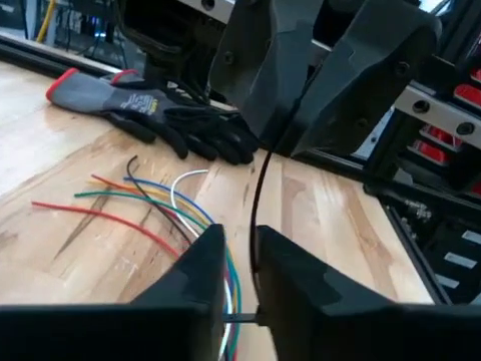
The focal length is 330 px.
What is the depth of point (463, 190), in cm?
14.9
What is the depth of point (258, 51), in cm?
13.6
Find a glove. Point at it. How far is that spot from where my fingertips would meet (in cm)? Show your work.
Where the fingertips would meet: at (243, 240), depth ≈ 11.0 cm
Glove: at (144, 109), depth ≈ 42.7 cm
Ahead = object depth − fingertip depth = 42.7 − 11.0 = 31.7 cm
Right of the fingertips ≈ -10.0 cm
Down from the fingertips ≈ -11.6 cm
Distance = √(ahead² + right² + down²) = √(31.7² + (-10.0)² + (-11.6)²) = 35.2 cm
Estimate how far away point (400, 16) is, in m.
0.115
